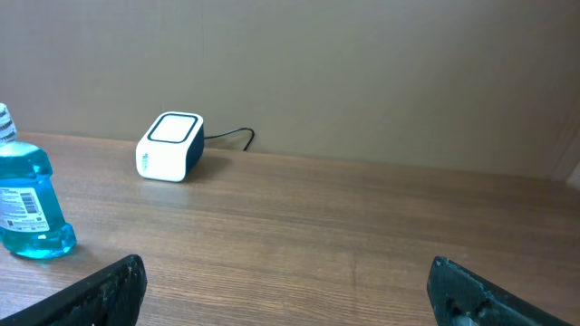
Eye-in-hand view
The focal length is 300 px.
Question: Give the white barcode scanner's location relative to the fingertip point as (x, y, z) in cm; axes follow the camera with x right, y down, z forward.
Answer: -19.7, -6.1, 39.9

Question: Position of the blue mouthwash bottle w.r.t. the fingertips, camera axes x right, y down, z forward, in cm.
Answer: -27.4, 4.5, 22.5

